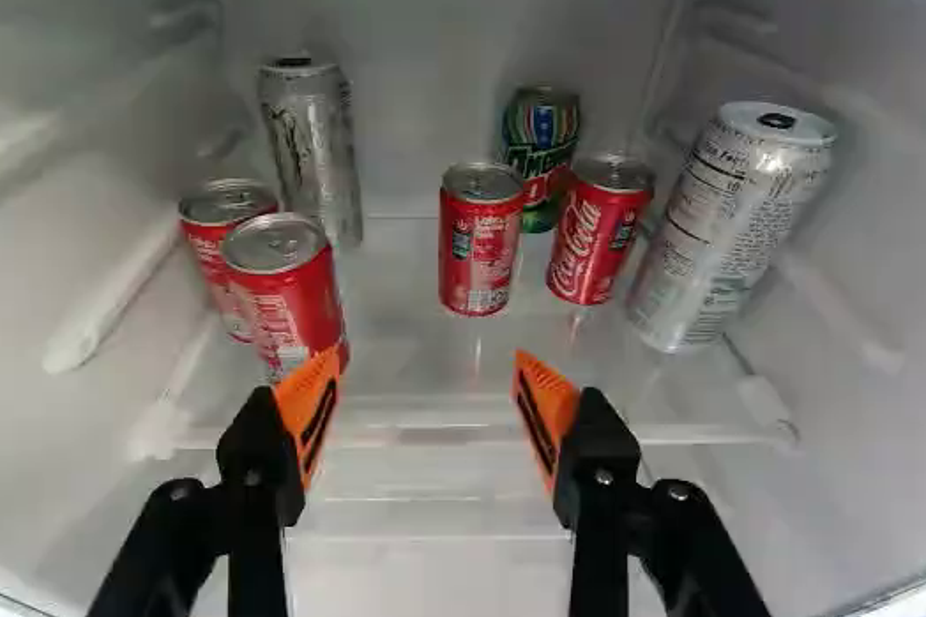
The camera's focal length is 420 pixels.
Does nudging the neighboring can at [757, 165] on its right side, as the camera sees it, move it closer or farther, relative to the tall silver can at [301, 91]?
closer
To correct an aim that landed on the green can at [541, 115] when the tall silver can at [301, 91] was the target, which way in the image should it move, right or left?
left
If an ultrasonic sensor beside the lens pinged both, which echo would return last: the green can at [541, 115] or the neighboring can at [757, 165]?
the green can
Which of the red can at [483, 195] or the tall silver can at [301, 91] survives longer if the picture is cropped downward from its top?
the red can
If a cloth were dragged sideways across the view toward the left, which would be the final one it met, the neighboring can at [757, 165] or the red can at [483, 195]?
the red can
